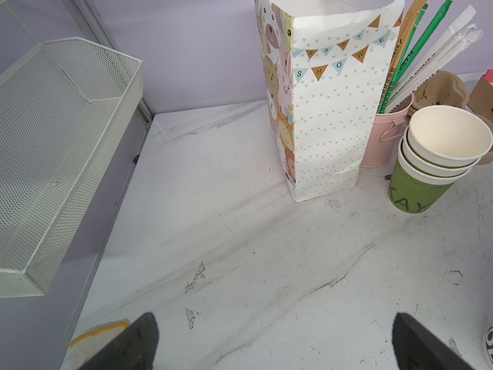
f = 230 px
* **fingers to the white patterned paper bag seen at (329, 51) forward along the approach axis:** 20.3 cm
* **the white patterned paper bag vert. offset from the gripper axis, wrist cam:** Up by 10.1 cm
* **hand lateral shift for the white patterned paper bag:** Right by 5.5 cm
